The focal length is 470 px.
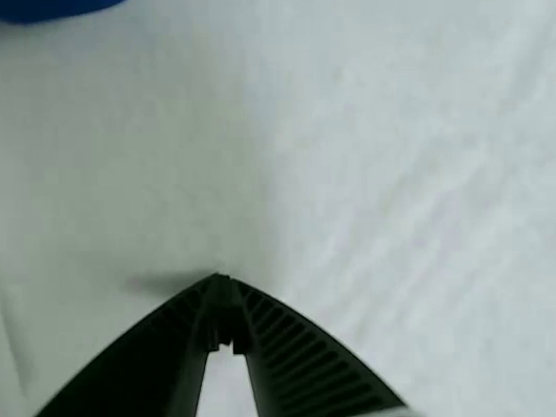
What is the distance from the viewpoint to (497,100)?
12.3 cm

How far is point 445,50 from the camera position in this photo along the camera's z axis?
0.393 ft

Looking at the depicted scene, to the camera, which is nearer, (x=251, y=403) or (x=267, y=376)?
(x=267, y=376)

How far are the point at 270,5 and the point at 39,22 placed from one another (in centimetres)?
5.6

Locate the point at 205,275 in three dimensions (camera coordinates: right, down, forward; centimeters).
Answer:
(-1.9, 1.8, 12.5)

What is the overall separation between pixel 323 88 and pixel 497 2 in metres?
0.05

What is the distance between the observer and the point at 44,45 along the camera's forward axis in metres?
0.11

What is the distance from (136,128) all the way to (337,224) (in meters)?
0.06

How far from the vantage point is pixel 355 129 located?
12.2 centimetres

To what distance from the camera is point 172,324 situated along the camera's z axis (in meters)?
0.10

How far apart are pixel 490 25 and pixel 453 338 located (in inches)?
3.20

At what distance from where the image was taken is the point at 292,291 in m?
0.13

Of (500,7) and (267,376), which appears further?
(500,7)

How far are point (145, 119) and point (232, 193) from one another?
29 millimetres

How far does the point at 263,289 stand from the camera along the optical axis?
127 mm

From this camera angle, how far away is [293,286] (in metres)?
0.13

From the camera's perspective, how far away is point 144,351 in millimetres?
95

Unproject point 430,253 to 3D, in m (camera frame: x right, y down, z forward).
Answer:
(0.040, 0.012, 0.128)

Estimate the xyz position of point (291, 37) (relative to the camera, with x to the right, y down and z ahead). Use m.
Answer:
(0.003, -0.042, 0.117)
